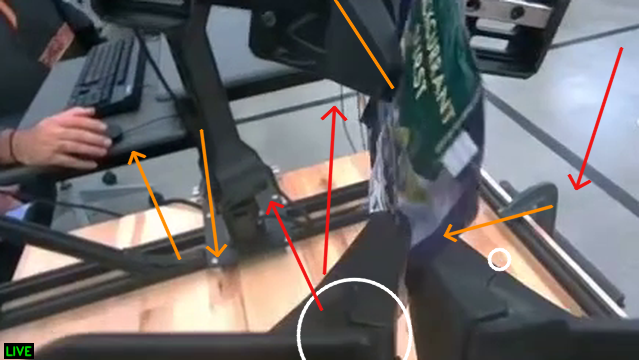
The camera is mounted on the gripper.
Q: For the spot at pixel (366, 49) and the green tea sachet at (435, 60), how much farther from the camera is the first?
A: 1.0in
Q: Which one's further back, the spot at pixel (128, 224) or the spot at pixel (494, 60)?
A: the spot at pixel (128, 224)
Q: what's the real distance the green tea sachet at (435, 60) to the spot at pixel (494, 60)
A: 5.0in
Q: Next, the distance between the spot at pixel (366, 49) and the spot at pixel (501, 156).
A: 89.5in
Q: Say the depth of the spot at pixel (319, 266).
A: 26.8in
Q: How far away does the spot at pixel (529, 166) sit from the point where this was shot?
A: 83.7in
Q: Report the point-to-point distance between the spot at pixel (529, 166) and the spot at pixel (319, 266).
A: 68.9in
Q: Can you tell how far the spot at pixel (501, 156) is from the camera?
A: 87.5in
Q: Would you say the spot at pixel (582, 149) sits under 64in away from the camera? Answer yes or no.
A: no
